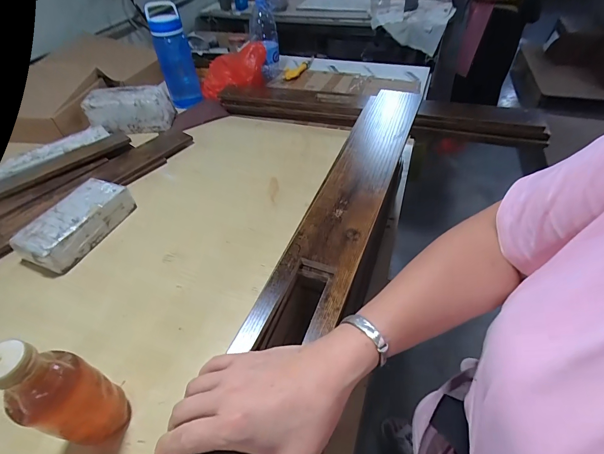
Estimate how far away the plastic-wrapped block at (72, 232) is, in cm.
66.5
